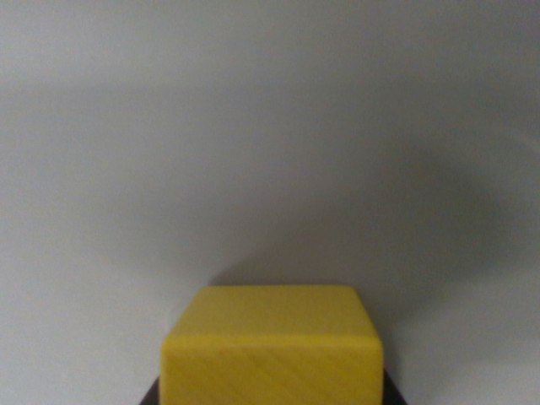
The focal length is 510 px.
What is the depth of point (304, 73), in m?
0.134
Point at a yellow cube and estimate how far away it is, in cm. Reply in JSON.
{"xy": [272, 346], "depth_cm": 9.7}
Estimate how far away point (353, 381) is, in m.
0.096
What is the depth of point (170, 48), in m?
0.136
